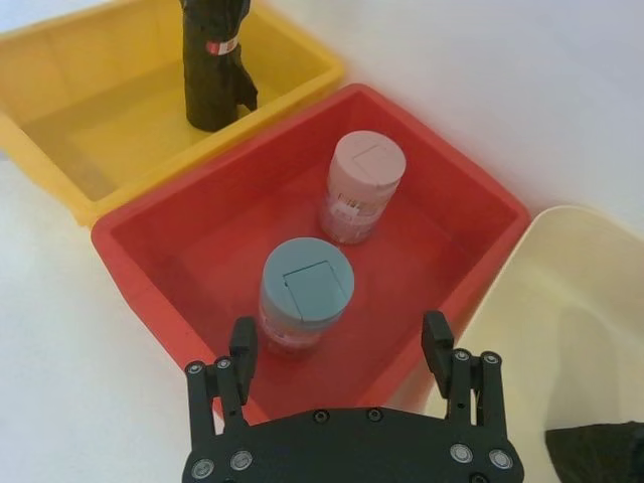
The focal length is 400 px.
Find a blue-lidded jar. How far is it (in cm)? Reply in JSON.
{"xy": [307, 292], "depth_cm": 20.4}
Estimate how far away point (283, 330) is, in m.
0.22
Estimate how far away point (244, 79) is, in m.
0.33
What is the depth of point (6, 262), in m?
0.27
